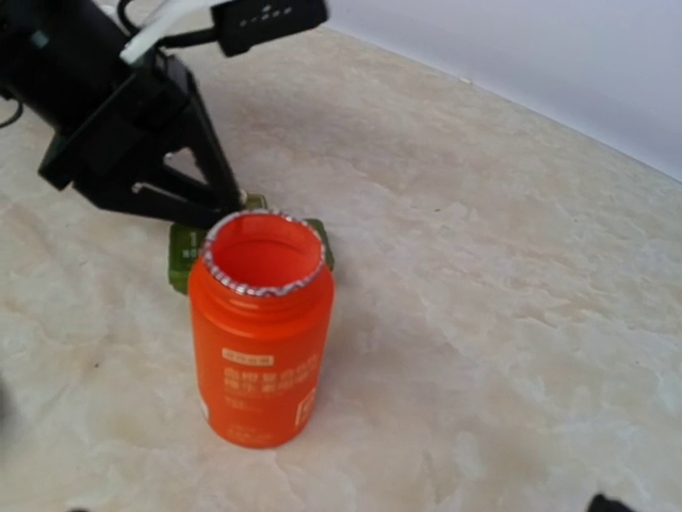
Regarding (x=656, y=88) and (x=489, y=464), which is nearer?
(x=489, y=464)

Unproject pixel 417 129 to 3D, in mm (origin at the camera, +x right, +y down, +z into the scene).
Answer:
(69, -107, 452)

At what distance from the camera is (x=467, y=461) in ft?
0.81

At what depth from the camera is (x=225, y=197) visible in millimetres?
274

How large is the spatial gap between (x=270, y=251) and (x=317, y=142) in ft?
0.77

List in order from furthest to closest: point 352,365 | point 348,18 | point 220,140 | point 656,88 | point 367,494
point 348,18 > point 656,88 > point 220,140 > point 352,365 > point 367,494

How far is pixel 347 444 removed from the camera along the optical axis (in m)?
0.25

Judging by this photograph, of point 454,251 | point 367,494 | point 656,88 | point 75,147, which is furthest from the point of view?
point 656,88

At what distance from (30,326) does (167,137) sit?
0.13m

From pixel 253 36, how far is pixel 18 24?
102mm

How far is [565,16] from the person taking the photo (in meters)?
0.48

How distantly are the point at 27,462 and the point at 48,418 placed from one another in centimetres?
2.3

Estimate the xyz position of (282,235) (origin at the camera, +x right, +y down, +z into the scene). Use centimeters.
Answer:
(-1.9, -0.8, 19.6)

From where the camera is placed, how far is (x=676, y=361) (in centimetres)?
30.6

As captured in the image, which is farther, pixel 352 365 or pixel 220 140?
pixel 220 140

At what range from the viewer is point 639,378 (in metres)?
0.29

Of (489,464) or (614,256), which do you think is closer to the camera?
(489,464)

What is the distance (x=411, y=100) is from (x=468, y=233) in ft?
0.59

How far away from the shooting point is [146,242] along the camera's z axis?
0.32 metres

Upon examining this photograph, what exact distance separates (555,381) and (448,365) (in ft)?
0.21

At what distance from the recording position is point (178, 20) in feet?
0.73

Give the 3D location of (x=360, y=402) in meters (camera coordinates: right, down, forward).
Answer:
(0.012, 0.072, 0.262)

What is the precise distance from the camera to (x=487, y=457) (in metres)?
0.25
